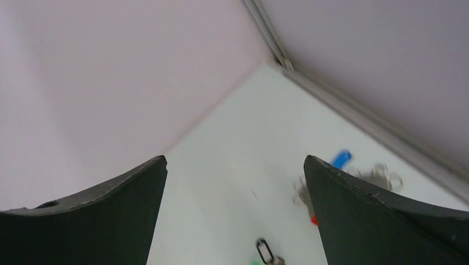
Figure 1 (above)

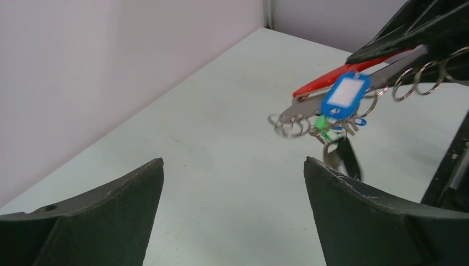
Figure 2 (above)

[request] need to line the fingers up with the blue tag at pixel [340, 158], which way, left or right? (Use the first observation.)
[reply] Right
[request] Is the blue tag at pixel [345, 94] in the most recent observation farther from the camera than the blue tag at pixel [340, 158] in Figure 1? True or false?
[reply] False
